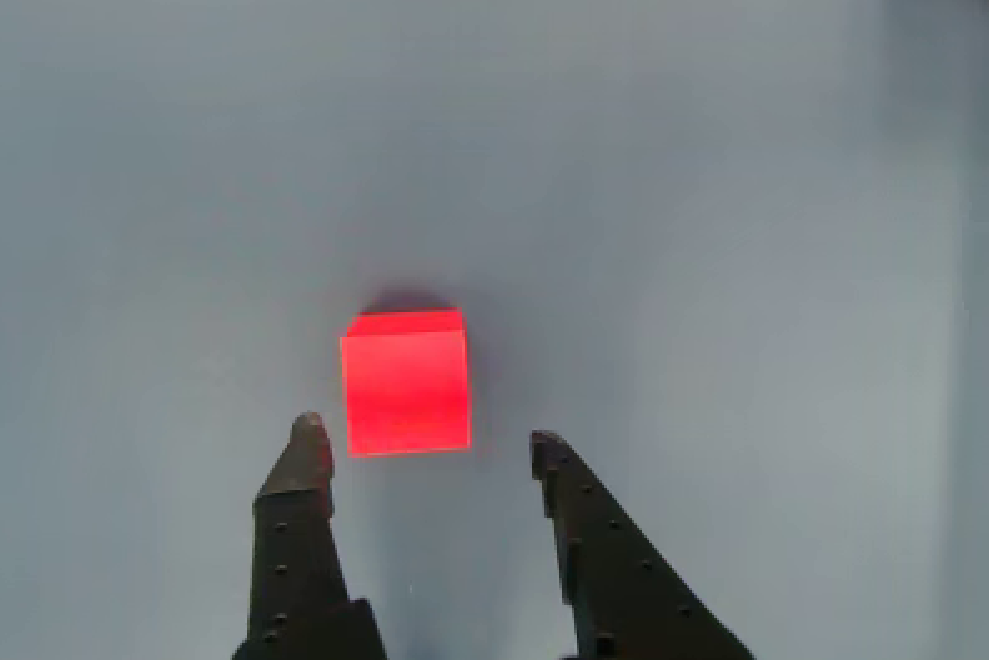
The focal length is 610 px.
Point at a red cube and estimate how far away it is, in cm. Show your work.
Pixel: (405, 381)
Opposite edges: (343, 387), (467, 378)
Size in pixels = √((467 - 343)² + (387 - 378)²) = 124 px
Physical size ≈ 3.1 cm
Distance = focal length × physical size / size in pixels = 610 × 3.1 / 124 = 15.2 cm
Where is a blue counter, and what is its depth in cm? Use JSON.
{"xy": [8, 73], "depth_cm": 16.8}
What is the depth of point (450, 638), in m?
0.200
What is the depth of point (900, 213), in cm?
18.9
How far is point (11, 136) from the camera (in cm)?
17.0
